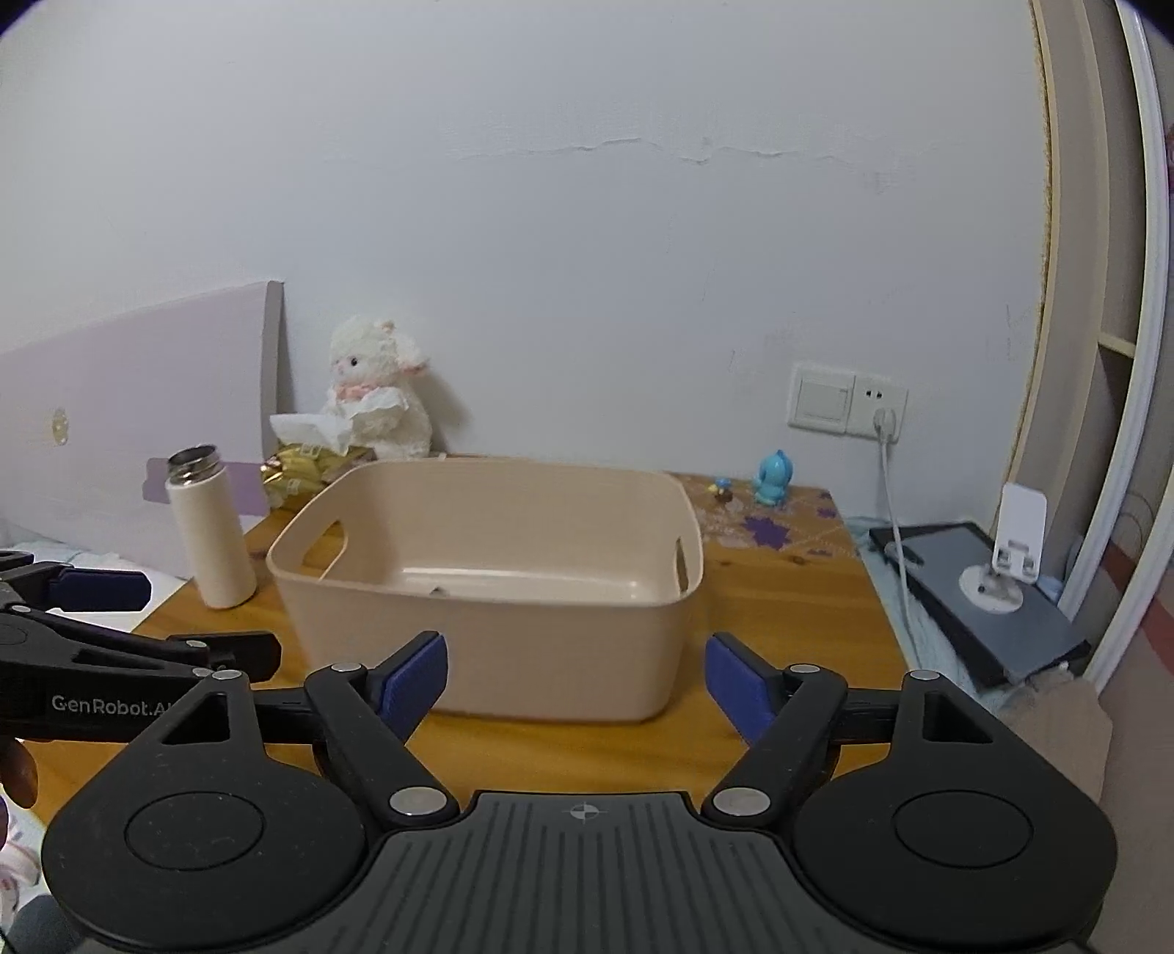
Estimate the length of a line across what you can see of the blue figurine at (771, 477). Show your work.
Real size ≈ 7.4 cm
Opposite edges: (763, 504), (781, 450)
Size in pixels = √((781 − 763)² + (504 − 450)²) = 57 px
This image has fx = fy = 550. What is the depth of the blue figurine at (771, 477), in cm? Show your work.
Distance = focal length × real size / size in pixels = 550 × 7.4 / 57 = 71.4 cm
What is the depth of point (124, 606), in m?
0.18
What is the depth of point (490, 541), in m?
0.51
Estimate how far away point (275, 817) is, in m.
0.05
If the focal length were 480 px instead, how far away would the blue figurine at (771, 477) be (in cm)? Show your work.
Distance = focal length × real size / size in pixels = 480 × 7.4 / 57 = 62.3 cm
